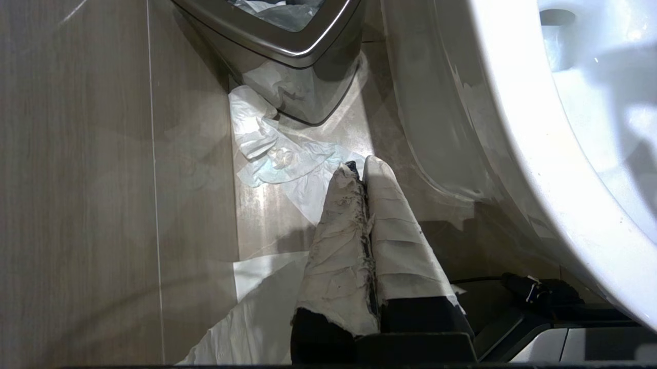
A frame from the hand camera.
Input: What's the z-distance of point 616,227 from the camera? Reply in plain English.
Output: The camera is separated from point 616,227 by 229 millimeters.
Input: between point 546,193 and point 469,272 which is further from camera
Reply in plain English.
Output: Of point 546,193 and point 469,272, the one with the larger depth is point 469,272.
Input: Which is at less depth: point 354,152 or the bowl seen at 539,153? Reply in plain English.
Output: In the depth comparison of point 354,152 and the bowl seen at 539,153, the closer one is the bowl seen at 539,153.
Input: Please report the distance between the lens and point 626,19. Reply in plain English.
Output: Looking through the camera, point 626,19 is about 397 millimeters away.
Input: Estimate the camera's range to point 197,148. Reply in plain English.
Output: The depth of point 197,148 is 524 millimeters.
